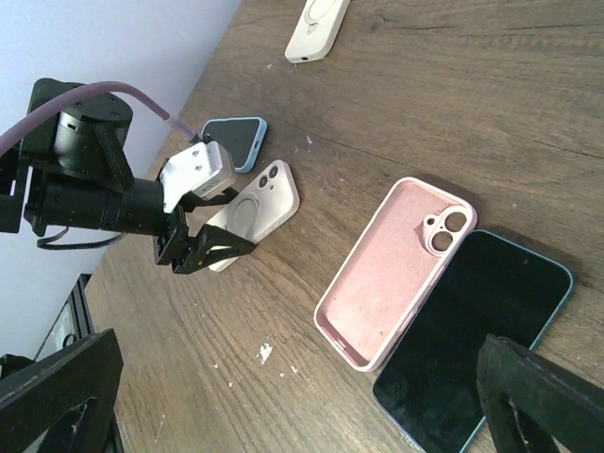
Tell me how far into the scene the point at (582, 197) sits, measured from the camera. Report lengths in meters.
0.229 meters
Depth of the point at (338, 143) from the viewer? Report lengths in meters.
0.390 meters
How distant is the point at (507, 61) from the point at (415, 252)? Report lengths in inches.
6.7 inches
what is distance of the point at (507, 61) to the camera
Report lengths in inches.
11.5 inches
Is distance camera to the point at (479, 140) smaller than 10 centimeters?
No
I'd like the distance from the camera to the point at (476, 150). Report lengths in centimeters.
28.5 centimeters
